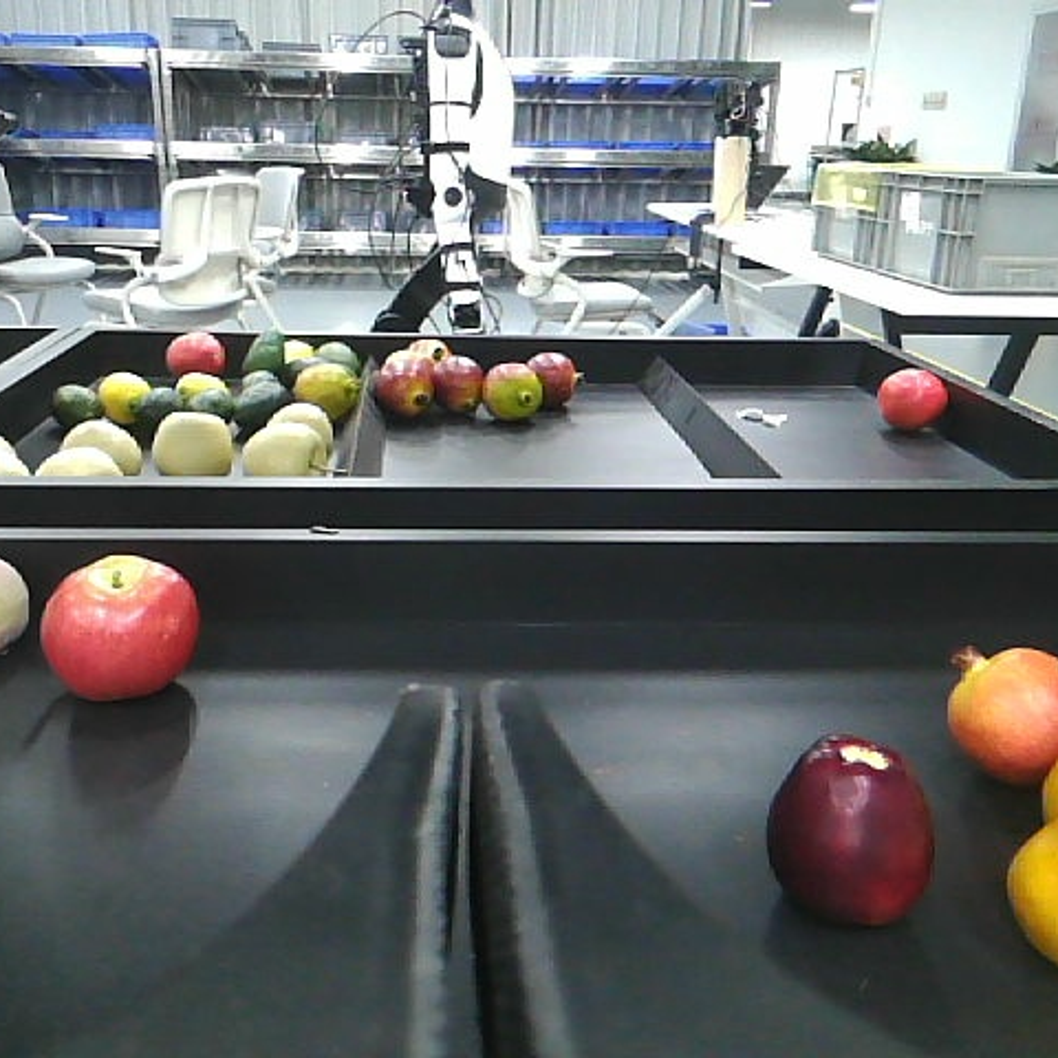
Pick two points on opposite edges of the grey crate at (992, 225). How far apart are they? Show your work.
Physical span ≈ 22.5 cm
Endpoints: (991, 292), (994, 176)
Apparent span = √((994 − 991)² + (292 − 176)²) = 116 px
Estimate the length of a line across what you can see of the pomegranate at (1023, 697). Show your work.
Physical span ≈ 7.9 cm
Endpoints: (1020, 783), (1025, 649)
Apparent span = √((1025 − 1020)² + (783 − 649)²) = 134 px
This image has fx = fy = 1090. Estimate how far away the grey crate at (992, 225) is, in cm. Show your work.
Depth = focal length × physical span ÷ apparent span = 1090 × 22.5 ÷ 116 = 211.4 cm
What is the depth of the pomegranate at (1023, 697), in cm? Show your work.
Depth = focal length × physical span ÷ apparent span = 1090 × 7.9 ÷ 134 = 64.3 cm
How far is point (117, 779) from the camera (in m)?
0.648
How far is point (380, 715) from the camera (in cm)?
72.4
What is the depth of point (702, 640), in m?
0.835
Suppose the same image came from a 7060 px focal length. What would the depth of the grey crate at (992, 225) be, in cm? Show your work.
Depth = focal length × physical span ÷ apparent span = 7060 × 22.5 ÷ 116 = 1369.4 cm
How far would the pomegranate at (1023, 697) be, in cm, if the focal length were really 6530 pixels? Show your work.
Depth = focal length × physical span ÷ apparent span = 6530 × 7.9 ÷ 134 = 385.0 cm
